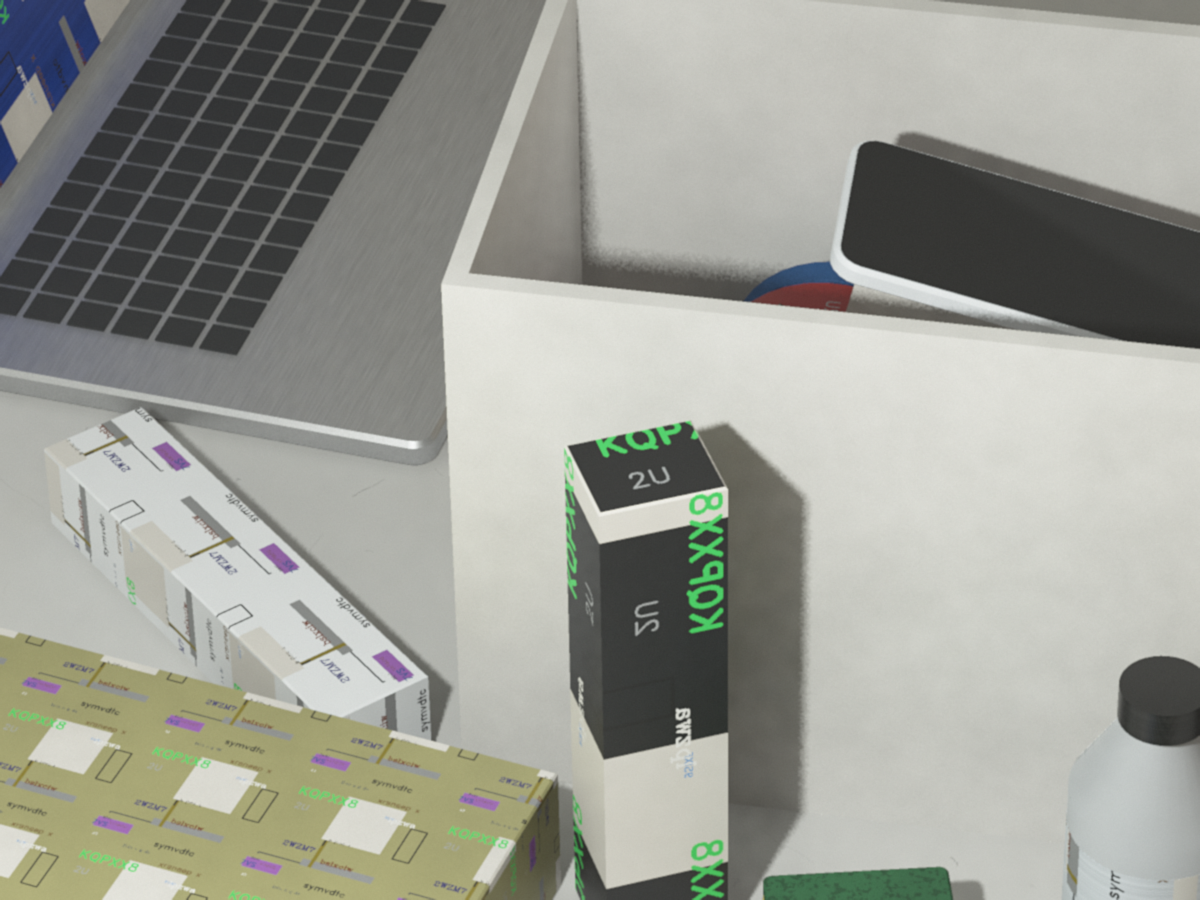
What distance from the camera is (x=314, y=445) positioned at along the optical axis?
198.3 cm

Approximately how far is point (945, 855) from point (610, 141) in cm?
30.0

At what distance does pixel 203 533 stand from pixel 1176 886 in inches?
16.57

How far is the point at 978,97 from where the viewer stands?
1.844 m

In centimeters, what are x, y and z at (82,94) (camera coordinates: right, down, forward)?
(-22.2, -15.2, 216.0)

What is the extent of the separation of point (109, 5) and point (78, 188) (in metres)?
0.116

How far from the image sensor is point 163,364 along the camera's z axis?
2010 millimetres

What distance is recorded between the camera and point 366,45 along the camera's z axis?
218.6 cm

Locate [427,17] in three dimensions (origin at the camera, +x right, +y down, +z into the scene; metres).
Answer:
(-0.075, -0.189, 2.202)

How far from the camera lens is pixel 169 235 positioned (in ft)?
6.822

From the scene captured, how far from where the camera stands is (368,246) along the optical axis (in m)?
2.071

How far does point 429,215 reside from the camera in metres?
2.088

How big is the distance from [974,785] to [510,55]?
1.686ft

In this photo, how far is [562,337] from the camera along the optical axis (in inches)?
67.06

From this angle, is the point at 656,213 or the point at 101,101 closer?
the point at 656,213

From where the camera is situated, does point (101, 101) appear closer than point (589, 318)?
No

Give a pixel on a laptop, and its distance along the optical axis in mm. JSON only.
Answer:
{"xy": [246, 207], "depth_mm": 2092}

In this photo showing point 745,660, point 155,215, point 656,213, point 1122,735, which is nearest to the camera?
point 1122,735
